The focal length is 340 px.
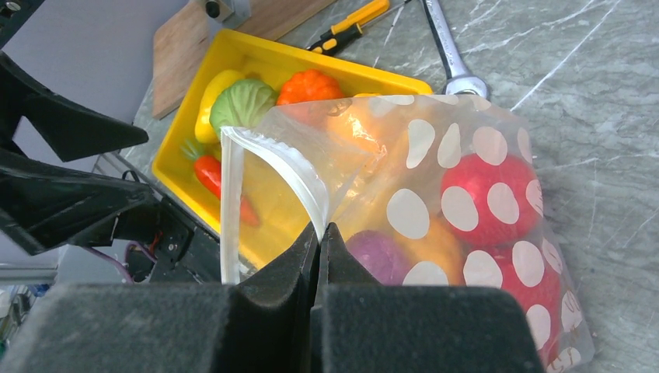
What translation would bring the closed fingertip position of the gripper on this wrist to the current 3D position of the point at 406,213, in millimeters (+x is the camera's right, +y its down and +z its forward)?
(44, -3, 36)

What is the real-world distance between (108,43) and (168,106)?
0.674 ft

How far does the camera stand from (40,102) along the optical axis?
0.919 feet

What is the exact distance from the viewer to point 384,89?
1.162 ft

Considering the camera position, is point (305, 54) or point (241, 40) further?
point (241, 40)

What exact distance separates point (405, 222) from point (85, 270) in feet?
2.38

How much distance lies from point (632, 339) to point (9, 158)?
449 millimetres

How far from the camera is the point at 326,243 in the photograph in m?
0.11

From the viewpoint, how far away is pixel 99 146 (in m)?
0.32

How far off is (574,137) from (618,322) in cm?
15.4

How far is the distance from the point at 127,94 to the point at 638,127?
2.812ft

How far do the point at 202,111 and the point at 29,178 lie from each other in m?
0.30

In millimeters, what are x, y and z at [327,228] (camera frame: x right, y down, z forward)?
(-3, 17, 129)

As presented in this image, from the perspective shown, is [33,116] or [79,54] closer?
[33,116]

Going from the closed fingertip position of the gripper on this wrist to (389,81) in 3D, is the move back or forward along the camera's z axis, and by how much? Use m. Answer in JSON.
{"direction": "forward", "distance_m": 0.189}

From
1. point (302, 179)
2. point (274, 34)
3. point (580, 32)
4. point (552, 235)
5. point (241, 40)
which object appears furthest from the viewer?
point (274, 34)

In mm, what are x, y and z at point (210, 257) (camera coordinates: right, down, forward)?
(-183, 107, 494)

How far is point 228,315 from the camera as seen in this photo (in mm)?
34

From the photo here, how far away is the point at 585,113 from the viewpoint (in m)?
0.30

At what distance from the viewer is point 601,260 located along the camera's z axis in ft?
0.88

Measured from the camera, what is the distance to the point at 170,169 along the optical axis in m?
0.53

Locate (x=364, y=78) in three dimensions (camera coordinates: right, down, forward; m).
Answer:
(0.031, -0.113, 0.360)

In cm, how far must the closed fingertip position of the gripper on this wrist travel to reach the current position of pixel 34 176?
20.1

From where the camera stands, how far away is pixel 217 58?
51.4 centimetres

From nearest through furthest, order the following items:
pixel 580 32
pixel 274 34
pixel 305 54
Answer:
pixel 580 32 < pixel 305 54 < pixel 274 34

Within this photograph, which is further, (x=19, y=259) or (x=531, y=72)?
(x=19, y=259)

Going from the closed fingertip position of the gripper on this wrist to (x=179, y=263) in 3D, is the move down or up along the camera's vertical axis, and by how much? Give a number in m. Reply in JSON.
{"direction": "down", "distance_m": 0.103}
